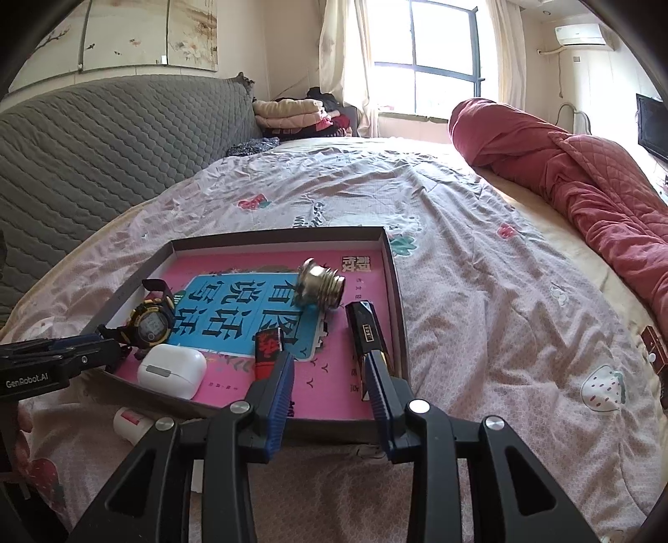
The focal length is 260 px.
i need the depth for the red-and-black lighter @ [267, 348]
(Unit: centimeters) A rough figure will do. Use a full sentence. The red-and-black lighter @ [267, 348] lies at roughly 18 centimeters from the camera.
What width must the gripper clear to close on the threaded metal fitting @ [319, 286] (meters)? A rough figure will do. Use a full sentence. The width across the threaded metal fitting @ [319, 286] works out to 0.04 meters.
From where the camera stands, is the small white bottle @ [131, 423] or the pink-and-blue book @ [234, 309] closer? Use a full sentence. For the small white bottle @ [131, 423] versus the pink-and-blue book @ [234, 309], closer to the camera is the small white bottle.
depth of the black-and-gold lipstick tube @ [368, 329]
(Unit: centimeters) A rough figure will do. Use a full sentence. The distance from the camera to the black-and-gold lipstick tube @ [368, 329] is 17 centimeters.
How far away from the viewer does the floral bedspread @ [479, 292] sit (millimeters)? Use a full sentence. Seen from the camera, the floral bedspread @ [479, 292] lies at a depth of 236 millimeters.
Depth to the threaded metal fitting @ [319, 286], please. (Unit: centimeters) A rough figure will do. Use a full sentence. Measured from the camera, the threaded metal fitting @ [319, 286] is 20 centimeters away.
